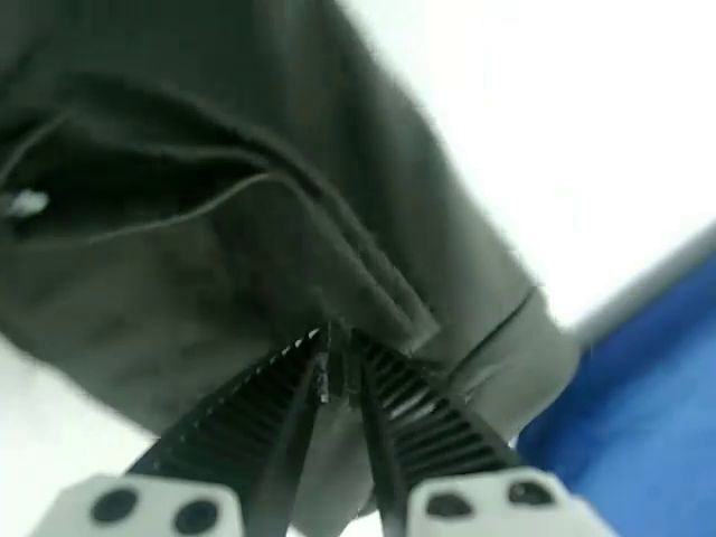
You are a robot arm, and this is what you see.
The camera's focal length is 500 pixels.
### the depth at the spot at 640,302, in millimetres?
168 millimetres.

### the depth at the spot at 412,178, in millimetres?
132 millimetres.

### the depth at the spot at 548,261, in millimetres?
160 millimetres.

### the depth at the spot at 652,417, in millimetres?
150 millimetres.

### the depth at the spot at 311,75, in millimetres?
126 millimetres.

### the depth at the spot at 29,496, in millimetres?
150 millimetres.

